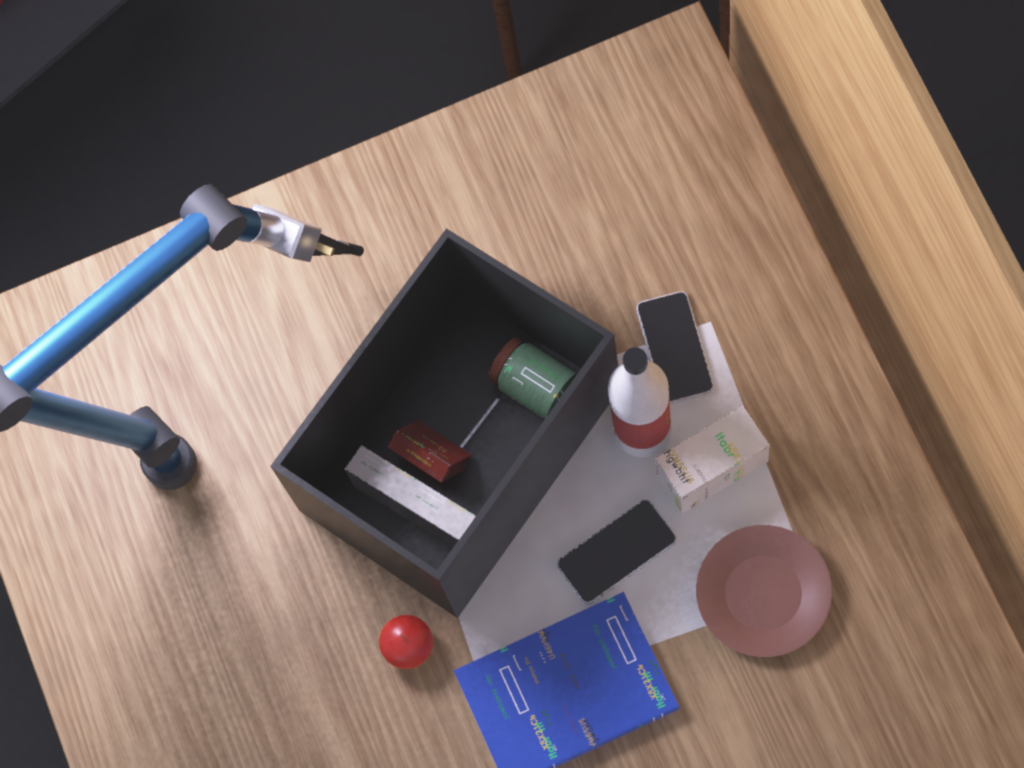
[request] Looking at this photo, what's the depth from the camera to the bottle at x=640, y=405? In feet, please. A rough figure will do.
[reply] 10
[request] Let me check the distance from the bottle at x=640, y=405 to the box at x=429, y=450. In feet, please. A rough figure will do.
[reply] 1
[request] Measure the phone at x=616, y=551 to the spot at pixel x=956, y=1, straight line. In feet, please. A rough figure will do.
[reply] 5
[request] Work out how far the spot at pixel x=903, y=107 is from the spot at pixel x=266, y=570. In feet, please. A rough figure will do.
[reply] 3
